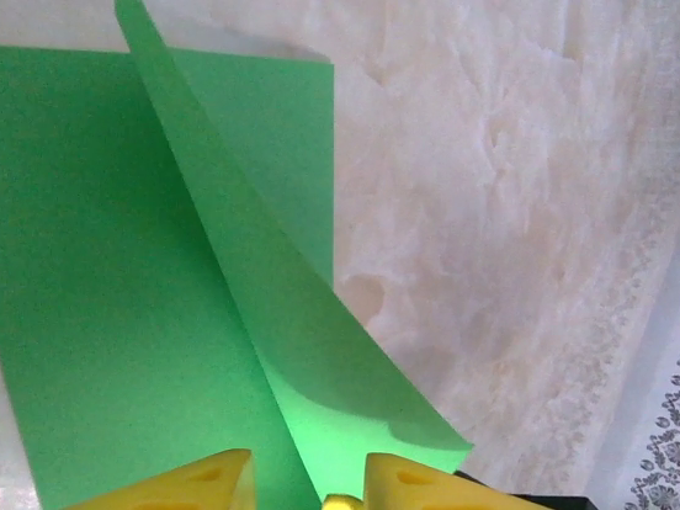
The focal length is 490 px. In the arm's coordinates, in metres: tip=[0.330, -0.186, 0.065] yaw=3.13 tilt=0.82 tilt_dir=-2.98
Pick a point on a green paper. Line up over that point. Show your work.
Green paper: pixel (348, 403)
Going straight down, the gripper lands at: (172, 388)
Gap right in the image ~ 0.014 m
Gap up in the image ~ 0.009 m, after correcting for the viewing angle (in raw pixels, the point is below the landing spot)
Image right, in the arm's axes = (cos(yaw), sin(yaw)) = (cos(3.13), sin(3.13)) = (-1.000, 0.012)
Image up, in the arm's axes = (-sin(yaw), cos(yaw)) = (-0.012, -1.000)
Move = gap right * image right + gap up * image up = 0.014 * (-1.000, 0.012) + 0.009 * (-0.012, -1.000) = (-0.014, -0.009) m
Target = tip + move = (0.330, -0.186) + (-0.014, -0.009) = (0.316, -0.195) m
Distance to move = sqrt((-0.014)**2 + (-0.009)**2) = 0.017 m
Lined up to begin with (within 0.02 m)? 0.017 < 0.02, so yes
